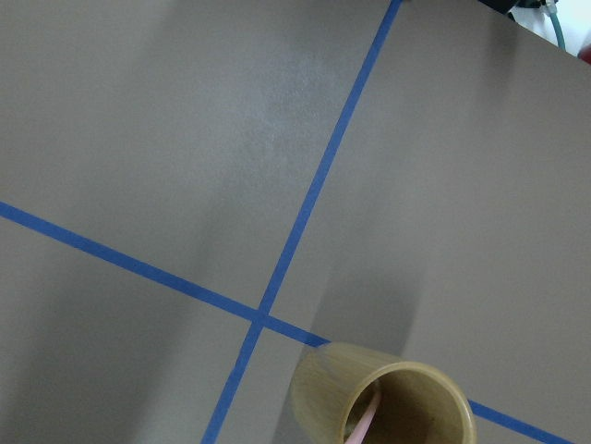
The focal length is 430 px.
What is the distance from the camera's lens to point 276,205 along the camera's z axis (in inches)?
14.59

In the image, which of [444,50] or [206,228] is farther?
[444,50]

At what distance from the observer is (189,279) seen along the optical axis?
1.127ft

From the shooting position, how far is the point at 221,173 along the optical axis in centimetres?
36.5

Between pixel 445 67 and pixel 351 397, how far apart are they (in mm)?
346

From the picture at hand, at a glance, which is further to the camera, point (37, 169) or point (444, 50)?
point (444, 50)

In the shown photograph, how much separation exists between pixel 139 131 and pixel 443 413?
30.8 centimetres

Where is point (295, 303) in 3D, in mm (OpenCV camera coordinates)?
(-1, 70, 359)

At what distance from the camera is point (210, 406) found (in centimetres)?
33.0

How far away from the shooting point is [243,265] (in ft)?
1.17

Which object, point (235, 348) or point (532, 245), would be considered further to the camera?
point (532, 245)

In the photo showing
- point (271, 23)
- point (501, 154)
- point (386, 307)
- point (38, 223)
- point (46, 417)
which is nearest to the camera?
point (46, 417)

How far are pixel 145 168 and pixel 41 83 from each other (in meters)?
0.11

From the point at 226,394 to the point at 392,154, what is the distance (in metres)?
0.26

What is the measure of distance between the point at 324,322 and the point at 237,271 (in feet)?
0.28

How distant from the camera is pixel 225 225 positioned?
0.36 metres

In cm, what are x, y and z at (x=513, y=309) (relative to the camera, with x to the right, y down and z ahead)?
(20.5, 8.4, 40.3)

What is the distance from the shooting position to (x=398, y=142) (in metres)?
0.41

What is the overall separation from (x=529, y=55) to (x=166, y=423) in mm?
501

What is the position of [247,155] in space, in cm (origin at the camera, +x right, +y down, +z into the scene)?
(-4.3, -5.7, 37.3)

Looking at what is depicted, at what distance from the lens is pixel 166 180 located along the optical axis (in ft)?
1.16

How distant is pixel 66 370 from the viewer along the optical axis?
0.31 meters

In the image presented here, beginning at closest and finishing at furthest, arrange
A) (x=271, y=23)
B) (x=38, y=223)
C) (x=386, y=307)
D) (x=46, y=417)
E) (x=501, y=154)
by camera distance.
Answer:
1. (x=46, y=417)
2. (x=38, y=223)
3. (x=386, y=307)
4. (x=271, y=23)
5. (x=501, y=154)
